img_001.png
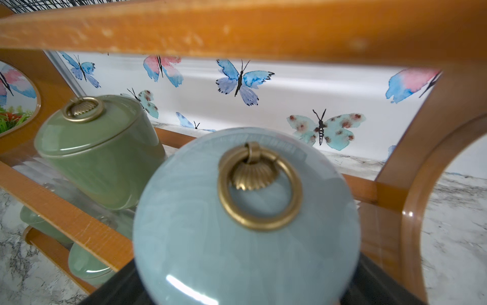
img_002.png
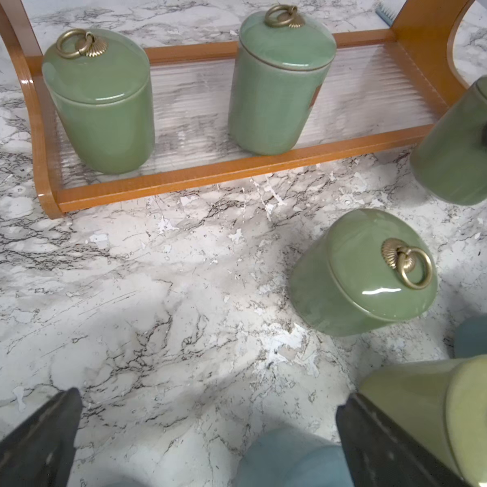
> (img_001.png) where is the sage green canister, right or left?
left
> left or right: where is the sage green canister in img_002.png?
right
